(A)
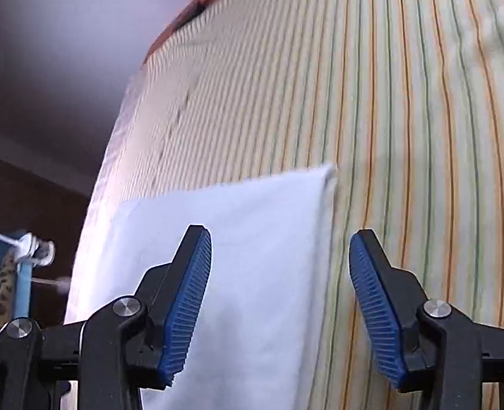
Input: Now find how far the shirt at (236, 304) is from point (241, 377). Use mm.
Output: 35 mm
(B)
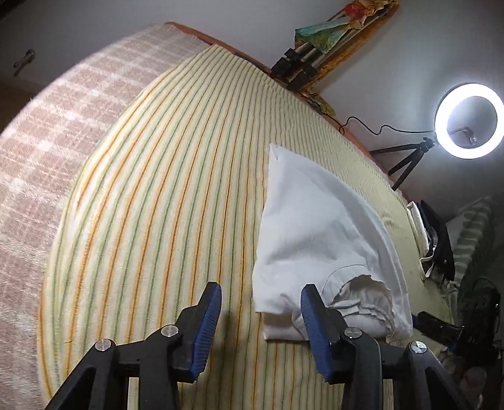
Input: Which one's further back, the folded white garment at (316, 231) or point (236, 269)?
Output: The folded white garment at (316, 231)
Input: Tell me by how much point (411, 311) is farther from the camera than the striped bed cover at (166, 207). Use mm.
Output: 156 mm
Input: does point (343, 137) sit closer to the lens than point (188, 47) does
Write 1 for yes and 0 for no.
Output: 0
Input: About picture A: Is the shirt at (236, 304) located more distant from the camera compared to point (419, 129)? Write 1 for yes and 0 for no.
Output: 1
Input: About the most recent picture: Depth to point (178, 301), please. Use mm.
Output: 127 mm
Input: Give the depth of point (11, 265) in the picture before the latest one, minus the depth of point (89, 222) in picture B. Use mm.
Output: 598 mm
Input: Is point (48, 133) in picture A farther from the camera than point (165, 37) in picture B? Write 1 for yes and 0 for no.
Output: 1
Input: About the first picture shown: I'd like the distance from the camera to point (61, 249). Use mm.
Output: 1524 mm
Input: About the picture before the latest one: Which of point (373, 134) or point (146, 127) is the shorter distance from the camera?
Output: Point (373, 134)
